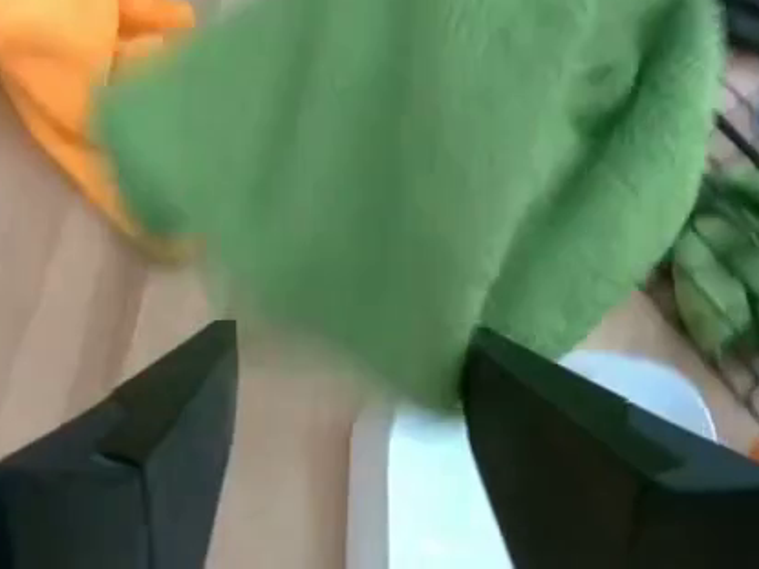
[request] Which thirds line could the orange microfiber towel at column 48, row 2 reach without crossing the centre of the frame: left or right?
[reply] left
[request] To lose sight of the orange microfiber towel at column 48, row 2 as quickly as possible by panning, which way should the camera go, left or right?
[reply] right
